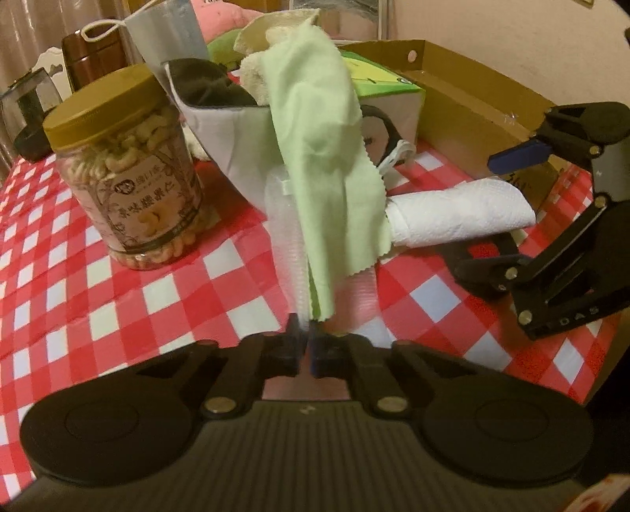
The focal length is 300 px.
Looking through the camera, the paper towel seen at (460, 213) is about 18 cm away.
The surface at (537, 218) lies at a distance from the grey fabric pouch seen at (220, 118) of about 29 cm.
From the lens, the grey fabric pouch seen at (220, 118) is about 14 cm away.
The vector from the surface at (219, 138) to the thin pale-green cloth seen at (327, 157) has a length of 6 cm.
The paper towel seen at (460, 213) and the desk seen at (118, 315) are 26 cm apart.
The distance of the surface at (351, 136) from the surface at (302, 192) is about 5 cm.
